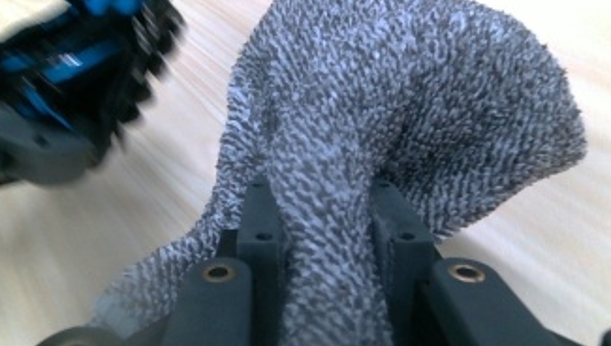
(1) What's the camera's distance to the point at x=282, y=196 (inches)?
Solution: Approximately 3.5 inches.
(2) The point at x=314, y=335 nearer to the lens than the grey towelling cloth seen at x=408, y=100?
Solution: yes
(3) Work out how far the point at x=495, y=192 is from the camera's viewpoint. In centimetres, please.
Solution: Approximately 10.9 centimetres.
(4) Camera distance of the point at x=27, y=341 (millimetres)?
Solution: That's 177 millimetres.
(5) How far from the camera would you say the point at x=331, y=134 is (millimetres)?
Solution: I'd say 91 millimetres.
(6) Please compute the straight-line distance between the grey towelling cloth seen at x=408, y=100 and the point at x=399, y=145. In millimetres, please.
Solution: Just about 11 millimetres.
